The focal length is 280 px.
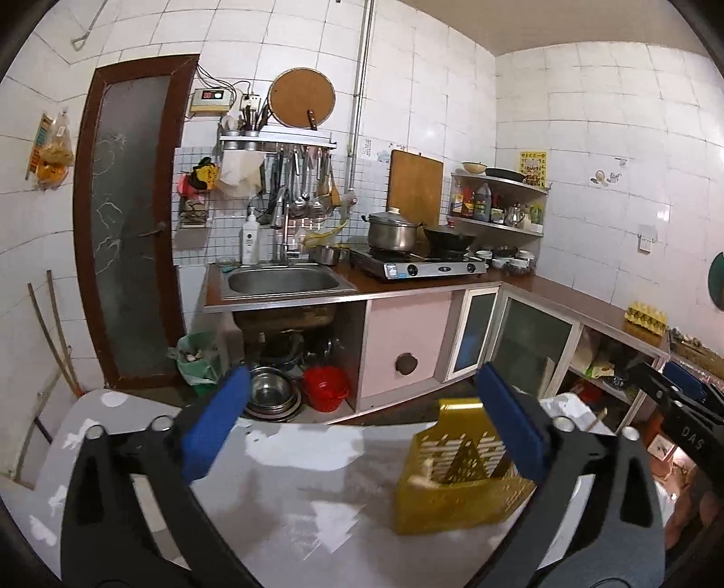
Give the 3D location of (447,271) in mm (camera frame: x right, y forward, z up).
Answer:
(423, 1342, 84)

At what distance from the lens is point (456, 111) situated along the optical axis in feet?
5.489

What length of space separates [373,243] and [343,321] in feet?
1.289

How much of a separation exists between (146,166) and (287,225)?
2.693 feet

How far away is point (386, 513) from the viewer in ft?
0.863

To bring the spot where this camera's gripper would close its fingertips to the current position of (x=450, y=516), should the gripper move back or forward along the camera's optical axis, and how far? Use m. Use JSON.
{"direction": "forward", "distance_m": 0.086}

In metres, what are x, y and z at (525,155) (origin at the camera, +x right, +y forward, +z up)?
(1.271, 1.730, 1.033)

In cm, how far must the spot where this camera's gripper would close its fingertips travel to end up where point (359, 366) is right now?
109.5

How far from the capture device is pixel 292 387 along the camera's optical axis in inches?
45.97

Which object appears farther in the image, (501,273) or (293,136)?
(501,273)

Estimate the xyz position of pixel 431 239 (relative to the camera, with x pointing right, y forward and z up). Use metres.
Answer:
(0.387, 1.521, 0.269)

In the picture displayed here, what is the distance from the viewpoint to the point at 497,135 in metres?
1.912

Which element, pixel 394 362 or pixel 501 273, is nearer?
pixel 394 362

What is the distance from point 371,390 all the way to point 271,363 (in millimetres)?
509

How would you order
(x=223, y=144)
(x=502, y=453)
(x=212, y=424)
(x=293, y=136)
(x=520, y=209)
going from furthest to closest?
(x=520, y=209)
(x=293, y=136)
(x=223, y=144)
(x=502, y=453)
(x=212, y=424)

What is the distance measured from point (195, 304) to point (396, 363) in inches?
42.92

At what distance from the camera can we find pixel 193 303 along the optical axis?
1279 mm

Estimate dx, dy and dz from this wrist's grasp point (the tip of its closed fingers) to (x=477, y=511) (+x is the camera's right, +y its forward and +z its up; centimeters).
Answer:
(12.9, 8.5, -21.3)

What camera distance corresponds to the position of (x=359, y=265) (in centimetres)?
137.3

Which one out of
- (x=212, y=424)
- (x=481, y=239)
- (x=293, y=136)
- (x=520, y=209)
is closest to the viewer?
(x=212, y=424)

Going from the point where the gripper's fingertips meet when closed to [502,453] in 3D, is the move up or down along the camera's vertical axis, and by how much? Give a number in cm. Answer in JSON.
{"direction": "down", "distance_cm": 17.8}

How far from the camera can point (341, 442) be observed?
1.235 ft

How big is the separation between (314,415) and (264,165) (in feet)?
3.922

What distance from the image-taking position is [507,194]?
1.785 m

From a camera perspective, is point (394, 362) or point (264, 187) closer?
point (264, 187)

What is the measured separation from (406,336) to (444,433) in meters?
1.075

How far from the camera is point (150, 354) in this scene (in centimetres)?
122.2
